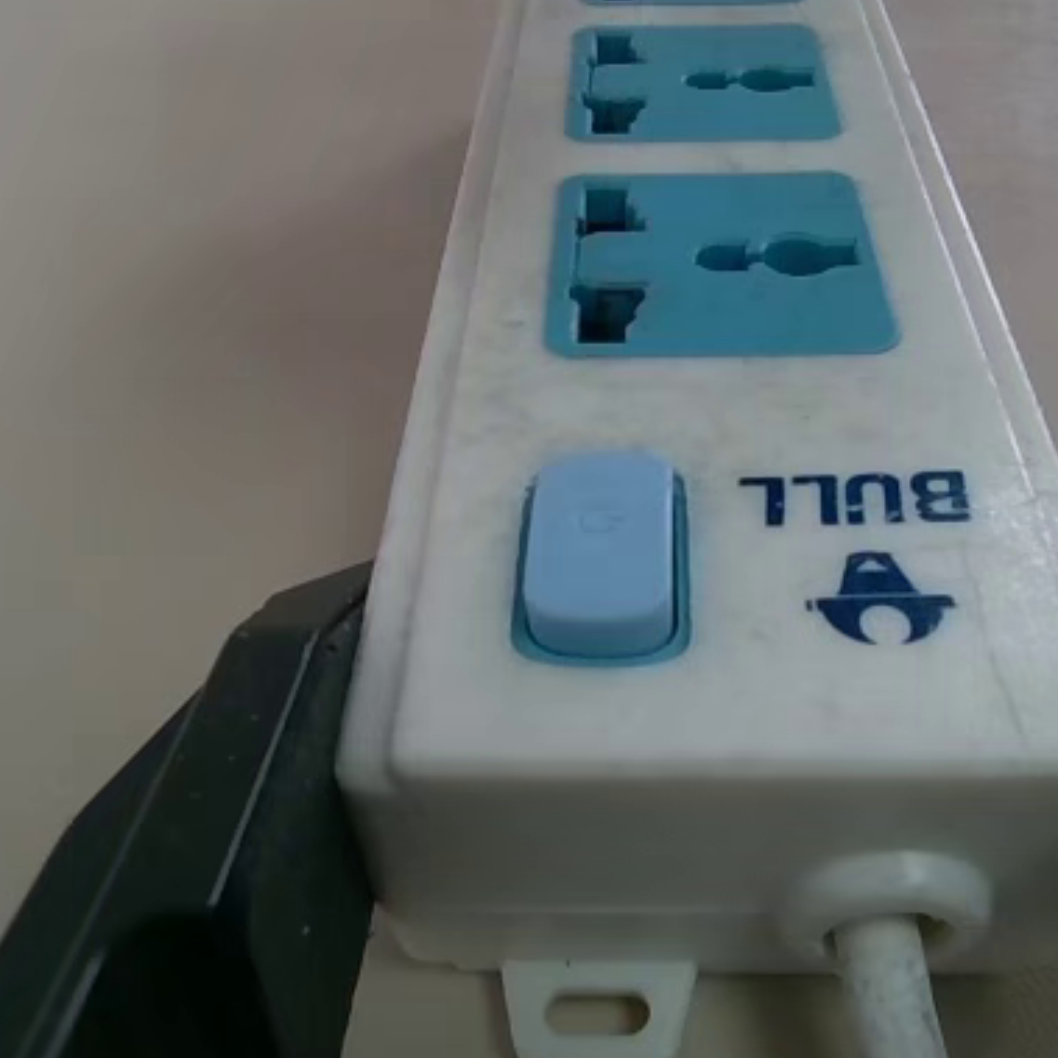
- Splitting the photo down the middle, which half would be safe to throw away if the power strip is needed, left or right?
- left
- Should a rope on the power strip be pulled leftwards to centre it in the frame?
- yes
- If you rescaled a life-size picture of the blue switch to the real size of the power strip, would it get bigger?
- yes
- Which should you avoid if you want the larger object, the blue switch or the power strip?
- the blue switch
